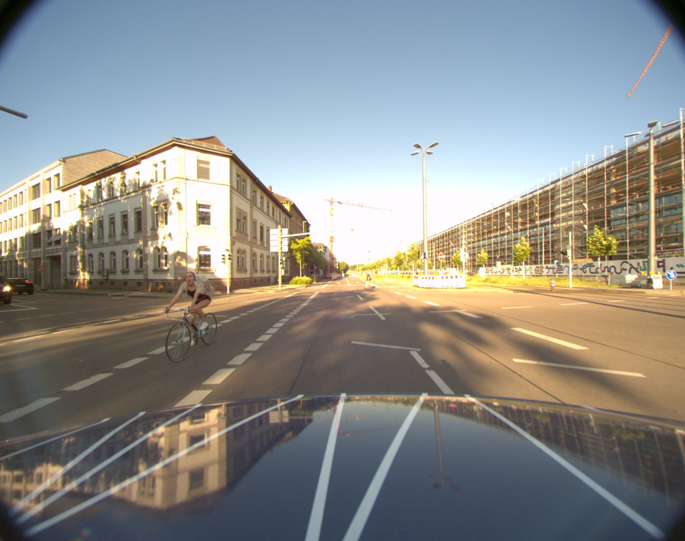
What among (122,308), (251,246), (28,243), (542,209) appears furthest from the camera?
(542,209)

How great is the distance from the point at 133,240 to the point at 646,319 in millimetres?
33375

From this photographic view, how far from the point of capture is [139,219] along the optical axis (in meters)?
22.5

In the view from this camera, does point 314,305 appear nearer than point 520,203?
Yes

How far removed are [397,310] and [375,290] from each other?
10443mm

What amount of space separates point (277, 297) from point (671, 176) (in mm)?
53373

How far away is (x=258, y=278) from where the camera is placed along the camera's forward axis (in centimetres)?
2835

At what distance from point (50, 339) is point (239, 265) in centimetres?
1775

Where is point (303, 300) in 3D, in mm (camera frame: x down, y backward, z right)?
(1640, -14376, -2429)

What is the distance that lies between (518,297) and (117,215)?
114 ft

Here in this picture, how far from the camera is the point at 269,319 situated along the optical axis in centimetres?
852

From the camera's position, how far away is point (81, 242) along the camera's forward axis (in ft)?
90.1

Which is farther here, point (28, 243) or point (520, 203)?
point (520, 203)

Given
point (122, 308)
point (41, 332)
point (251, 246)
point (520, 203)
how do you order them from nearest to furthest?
point (41, 332)
point (122, 308)
point (251, 246)
point (520, 203)

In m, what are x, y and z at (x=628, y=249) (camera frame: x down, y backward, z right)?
(-3.77, -38.25, 45.33)

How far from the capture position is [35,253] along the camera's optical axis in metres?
34.4

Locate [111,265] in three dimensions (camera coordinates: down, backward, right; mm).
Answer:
(-843, -25011, -24186)

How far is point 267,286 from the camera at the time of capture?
26.8m

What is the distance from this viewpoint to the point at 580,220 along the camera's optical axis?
4627cm

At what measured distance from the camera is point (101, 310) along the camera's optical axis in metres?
11.3

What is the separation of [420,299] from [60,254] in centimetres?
4397

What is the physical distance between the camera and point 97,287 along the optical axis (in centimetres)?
2614

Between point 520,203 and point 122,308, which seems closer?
point 122,308
